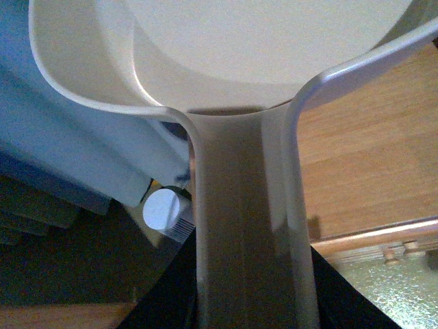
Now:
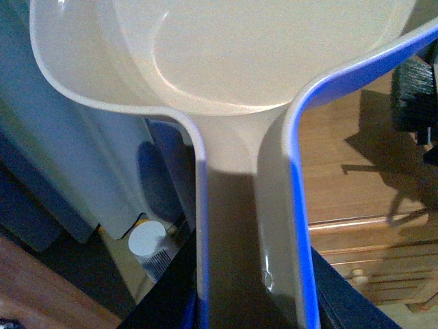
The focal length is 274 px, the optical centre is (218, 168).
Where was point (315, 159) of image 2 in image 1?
[346, 120]
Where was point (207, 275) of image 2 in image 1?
on the gripper
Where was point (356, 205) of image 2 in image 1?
[416, 195]
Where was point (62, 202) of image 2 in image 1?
[66, 185]
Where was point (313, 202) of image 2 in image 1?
[350, 195]
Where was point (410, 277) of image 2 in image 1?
out of view
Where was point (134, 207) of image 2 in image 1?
[143, 172]
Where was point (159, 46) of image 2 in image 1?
out of view
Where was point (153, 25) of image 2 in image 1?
out of view
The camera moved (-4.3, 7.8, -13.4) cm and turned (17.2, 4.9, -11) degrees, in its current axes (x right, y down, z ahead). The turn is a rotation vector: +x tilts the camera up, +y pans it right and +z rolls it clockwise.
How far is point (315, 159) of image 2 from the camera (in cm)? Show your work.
Same point in image 1: (346, 120)
Lens distortion: small
With the camera's turn undone = (346, 120) rotated by (-17.2, -4.9, 11) degrees = (318, 225)
Disparity in y = 225 − 159 = 66 px
Pixels from centre = 225 − 168 = 57 px
Depth = (focal length × move down − pixels from centre × move ahead) / disparity = (274 × 7.8 − 57 × (-13.4)) / 66 = (2137.2 − (-763.8)) / 66 = 2901 / 66 = 44.0 cm
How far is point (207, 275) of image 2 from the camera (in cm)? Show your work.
Same point in image 1: it moves with the camera, so can't triangulate
Depth ≈ 6.9 cm
